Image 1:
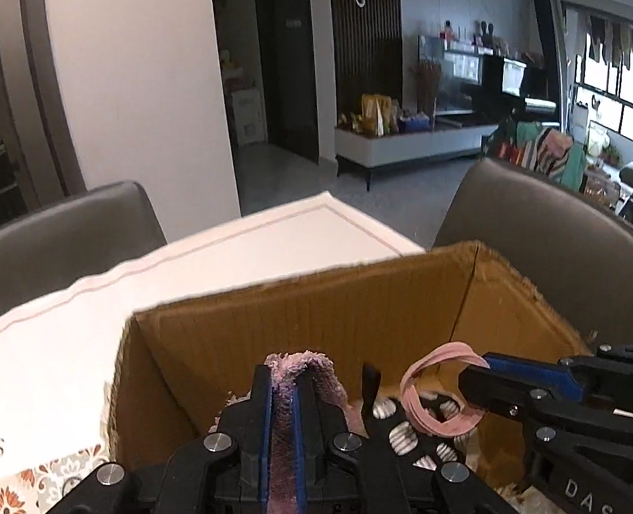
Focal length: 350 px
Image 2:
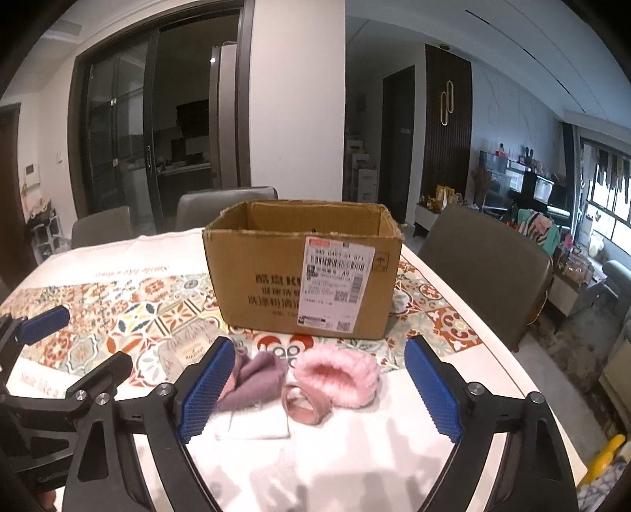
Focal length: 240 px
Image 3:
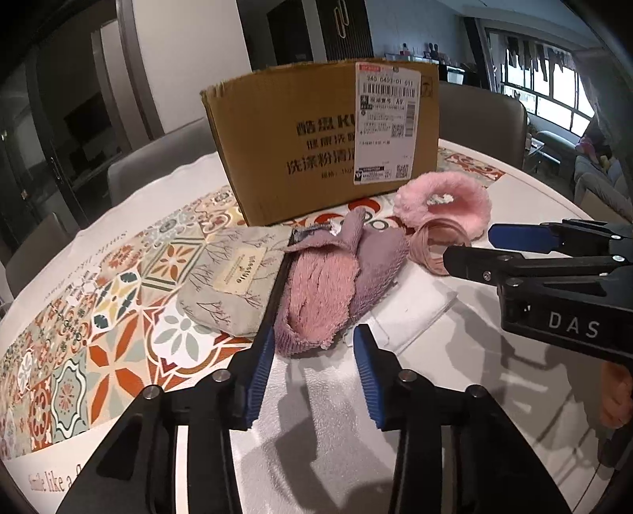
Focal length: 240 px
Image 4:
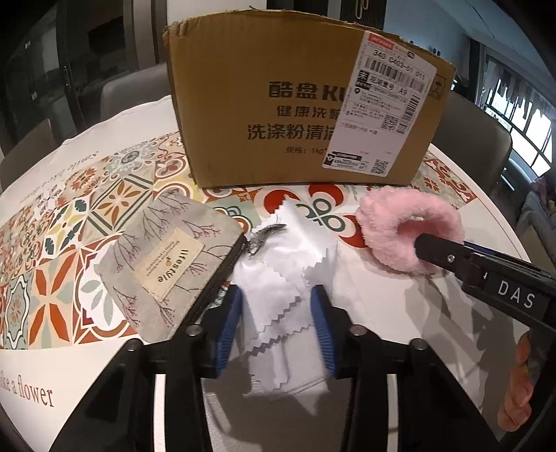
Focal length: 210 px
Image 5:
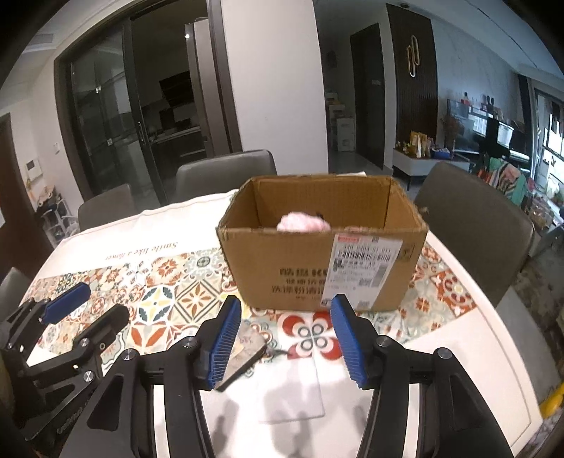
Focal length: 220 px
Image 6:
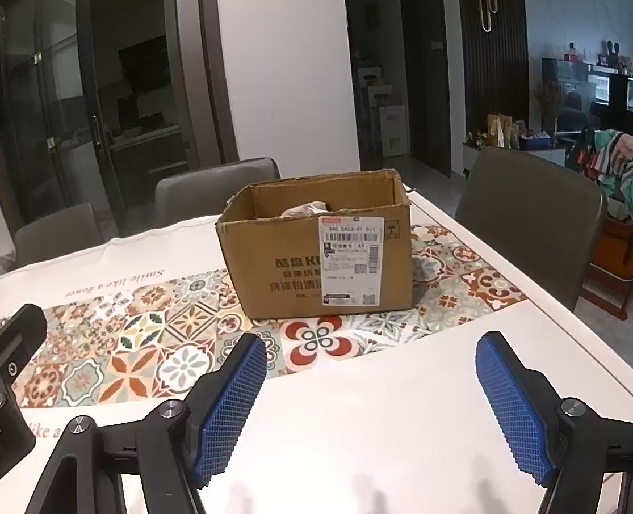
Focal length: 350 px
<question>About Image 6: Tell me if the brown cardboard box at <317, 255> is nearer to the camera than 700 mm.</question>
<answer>yes</answer>
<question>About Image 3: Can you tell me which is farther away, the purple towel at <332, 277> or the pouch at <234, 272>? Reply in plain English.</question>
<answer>Of the purple towel at <332, 277> and the pouch at <234, 272>, the more distant from the viewpoint is the pouch.</answer>
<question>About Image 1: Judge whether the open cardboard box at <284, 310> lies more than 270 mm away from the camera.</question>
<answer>no</answer>
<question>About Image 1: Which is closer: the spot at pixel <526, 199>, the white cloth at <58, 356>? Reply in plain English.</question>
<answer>Of the spot at pixel <526, 199> and the white cloth at <58, 356>, the camera is closer to the white cloth at <58, 356>.</answer>
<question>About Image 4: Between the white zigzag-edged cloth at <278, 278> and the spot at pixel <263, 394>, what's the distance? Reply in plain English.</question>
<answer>The direct distance between the white zigzag-edged cloth at <278, 278> and the spot at pixel <263, 394> works out to 70 mm.</answer>
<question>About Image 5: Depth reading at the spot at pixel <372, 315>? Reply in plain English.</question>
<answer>Seen from the camera, the spot at pixel <372, 315> lies at a depth of 291 mm.</answer>
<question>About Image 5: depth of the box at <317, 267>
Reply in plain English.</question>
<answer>The box at <317, 267> is at a depth of 244 mm.</answer>
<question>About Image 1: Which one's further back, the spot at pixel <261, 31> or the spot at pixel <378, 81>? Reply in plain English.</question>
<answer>Out of the spot at pixel <261, 31> and the spot at pixel <378, 81>, the one further from the camera is the spot at pixel <261, 31>.</answer>
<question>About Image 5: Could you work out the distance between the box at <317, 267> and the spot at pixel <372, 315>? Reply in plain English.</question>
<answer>A straight line from the box at <317, 267> to the spot at pixel <372, 315> would be 131 mm long.</answer>
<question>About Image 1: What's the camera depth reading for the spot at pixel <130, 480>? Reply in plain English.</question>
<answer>From where the picture was taken, the spot at pixel <130, 480> is about 56 mm away.</answer>
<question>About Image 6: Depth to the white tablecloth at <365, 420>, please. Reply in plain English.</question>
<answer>The distance from the camera to the white tablecloth at <365, 420> comes out to 321 mm.</answer>
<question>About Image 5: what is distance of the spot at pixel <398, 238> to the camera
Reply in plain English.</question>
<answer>The spot at pixel <398, 238> is at a depth of 202 mm.</answer>
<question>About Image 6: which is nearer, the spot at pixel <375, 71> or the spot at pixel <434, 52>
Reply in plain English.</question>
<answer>Of the spot at pixel <375, 71> and the spot at pixel <434, 52>, the one in front from the camera's view is the spot at pixel <434, 52>.</answer>
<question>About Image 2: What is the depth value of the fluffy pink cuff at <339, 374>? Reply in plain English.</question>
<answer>Relative to the camera, the fluffy pink cuff at <339, 374> sits at a depth of 246 mm.</answer>
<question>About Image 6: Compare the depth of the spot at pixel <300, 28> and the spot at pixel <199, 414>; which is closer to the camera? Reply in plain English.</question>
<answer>When the spot at pixel <300, 28> and the spot at pixel <199, 414> are compared by distance to the camera, the closer is the spot at pixel <199, 414>.</answer>
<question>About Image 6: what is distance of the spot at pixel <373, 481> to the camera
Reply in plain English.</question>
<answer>The image puts the spot at pixel <373, 481> at a depth of 262 mm.</answer>
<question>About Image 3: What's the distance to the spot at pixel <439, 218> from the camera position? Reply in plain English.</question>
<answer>The depth of the spot at pixel <439, 218> is 155 mm.</answer>
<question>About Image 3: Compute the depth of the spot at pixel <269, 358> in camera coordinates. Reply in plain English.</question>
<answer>From where the picture was taken, the spot at pixel <269, 358> is about 104 mm away.</answer>
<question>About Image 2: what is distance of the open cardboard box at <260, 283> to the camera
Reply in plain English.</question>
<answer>The depth of the open cardboard box at <260, 283> is 289 mm.</answer>
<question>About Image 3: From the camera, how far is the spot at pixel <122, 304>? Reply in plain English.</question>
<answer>Seen from the camera, the spot at pixel <122, 304> lies at a depth of 202 mm.</answer>
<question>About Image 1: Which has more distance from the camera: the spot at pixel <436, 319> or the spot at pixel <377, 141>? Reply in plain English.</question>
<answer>Of the spot at pixel <377, 141> and the spot at pixel <436, 319>, the one farther from the camera is the spot at pixel <377, 141>.</answer>
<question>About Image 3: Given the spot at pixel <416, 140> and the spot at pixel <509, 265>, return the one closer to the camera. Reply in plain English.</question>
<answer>The spot at pixel <416, 140> and the spot at pixel <509, 265> differ in depth, and the closer of them is the spot at pixel <509, 265>.</answer>
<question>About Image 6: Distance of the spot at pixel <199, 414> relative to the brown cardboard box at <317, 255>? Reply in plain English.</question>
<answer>The brown cardboard box at <317, 255> and the spot at pixel <199, 414> are 345 mm apart.</answer>
